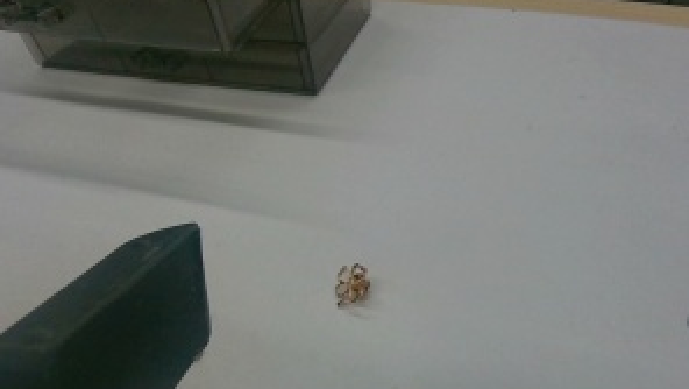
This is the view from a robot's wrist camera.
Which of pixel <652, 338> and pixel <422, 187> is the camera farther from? pixel <422, 187>
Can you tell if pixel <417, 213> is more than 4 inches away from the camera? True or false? true
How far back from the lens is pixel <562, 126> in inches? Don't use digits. twelve inches
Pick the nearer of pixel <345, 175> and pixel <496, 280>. pixel <496, 280>
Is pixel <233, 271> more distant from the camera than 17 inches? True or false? false
